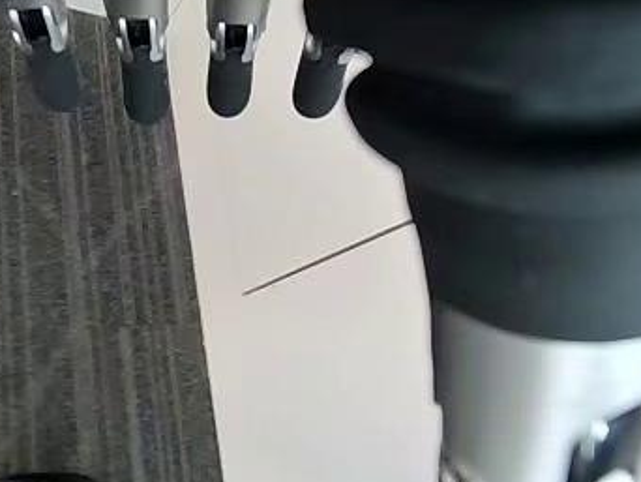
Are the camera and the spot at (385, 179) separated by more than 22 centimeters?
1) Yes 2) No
1
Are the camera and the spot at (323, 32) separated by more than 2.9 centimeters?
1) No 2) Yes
2
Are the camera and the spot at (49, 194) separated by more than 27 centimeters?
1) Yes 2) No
1
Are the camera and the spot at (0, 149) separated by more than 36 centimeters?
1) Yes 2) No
1
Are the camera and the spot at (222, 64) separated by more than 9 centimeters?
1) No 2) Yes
2
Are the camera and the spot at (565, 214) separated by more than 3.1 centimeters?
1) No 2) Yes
2
